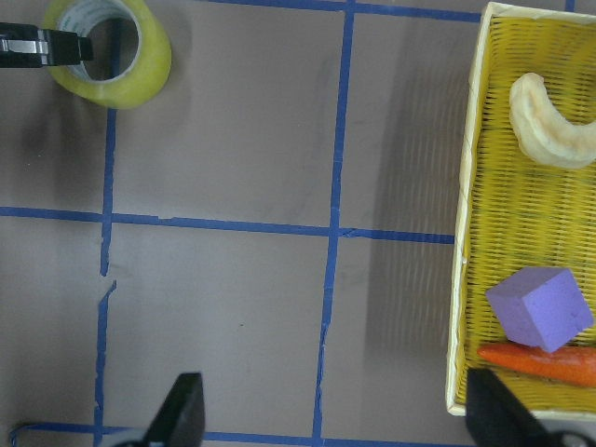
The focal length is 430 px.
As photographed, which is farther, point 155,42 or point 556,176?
point 556,176

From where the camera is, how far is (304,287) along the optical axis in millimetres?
472

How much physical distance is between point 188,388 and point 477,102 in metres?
0.367

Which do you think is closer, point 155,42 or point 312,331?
point 155,42

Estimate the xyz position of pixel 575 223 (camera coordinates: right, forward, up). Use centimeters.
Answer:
(30.0, 46.6, 0.2)

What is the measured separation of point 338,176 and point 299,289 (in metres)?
0.129

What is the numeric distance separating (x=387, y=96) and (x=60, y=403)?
0.490 meters

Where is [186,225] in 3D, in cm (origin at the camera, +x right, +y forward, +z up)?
(-12.1, 46.5, -0.1)

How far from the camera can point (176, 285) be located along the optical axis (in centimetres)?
46.9

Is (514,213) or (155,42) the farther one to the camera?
(514,213)

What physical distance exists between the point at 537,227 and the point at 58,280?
52.1cm

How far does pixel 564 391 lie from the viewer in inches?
17.50

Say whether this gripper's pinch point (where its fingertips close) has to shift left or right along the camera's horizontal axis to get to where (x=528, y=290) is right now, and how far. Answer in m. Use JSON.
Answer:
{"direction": "right", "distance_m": 0.205}

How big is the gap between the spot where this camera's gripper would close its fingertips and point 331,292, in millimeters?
314

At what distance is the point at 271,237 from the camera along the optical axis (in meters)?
0.467

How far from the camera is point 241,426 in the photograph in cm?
48.1

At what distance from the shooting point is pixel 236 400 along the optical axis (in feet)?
1.572

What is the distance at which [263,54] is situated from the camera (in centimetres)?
45.3

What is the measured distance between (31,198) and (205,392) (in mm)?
281

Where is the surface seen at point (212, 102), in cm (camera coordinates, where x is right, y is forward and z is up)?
(-9.1, 45.7, 12.9)

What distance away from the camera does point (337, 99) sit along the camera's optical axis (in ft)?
1.502

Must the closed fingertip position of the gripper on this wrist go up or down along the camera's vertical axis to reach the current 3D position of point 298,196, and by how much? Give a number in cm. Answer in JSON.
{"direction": "up", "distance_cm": 8.9}

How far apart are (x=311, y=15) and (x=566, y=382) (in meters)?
0.470

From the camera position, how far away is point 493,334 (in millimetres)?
464

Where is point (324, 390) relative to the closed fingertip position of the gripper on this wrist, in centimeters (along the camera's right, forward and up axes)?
(1.6, 32.0, -12.6)
